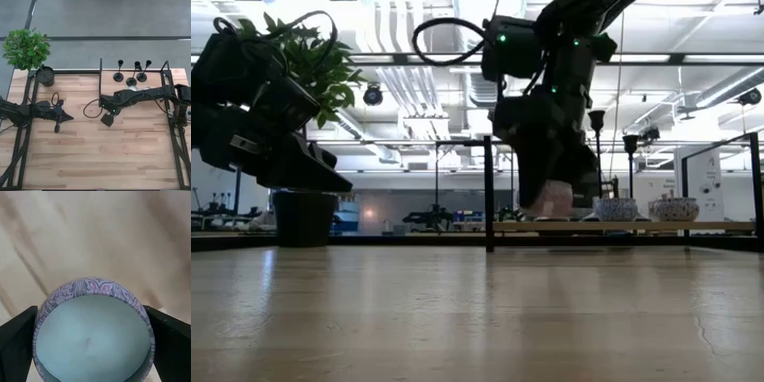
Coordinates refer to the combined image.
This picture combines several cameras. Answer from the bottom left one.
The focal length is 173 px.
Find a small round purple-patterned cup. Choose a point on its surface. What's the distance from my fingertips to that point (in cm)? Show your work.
Where the fingertips would meet: pixel (93, 314), depth ≈ 10.9 cm
Small round purple-patterned cup: pixel (93, 335), depth ≈ 8.6 cm
Forward = object depth − fingertip depth = 8.6 − 10.9 = -2.3 cm
Right of the fingertips ≈ -0.2 cm
Down from the fingertips ≈ 0.6 cm
Total distance = √(forward² + right² + down²) = √((-2.3)² + (-0.2)² + 0.6²) = 2.4 cm
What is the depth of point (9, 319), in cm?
17.4
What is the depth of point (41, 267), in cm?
16.3
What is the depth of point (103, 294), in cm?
7.6
